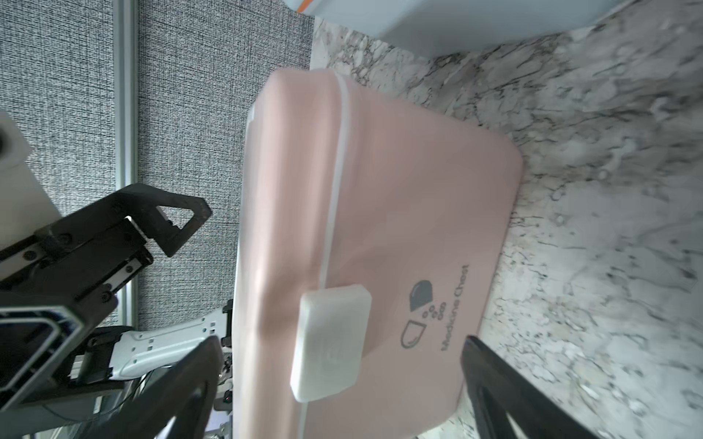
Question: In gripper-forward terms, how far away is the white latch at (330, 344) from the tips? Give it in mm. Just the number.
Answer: 9

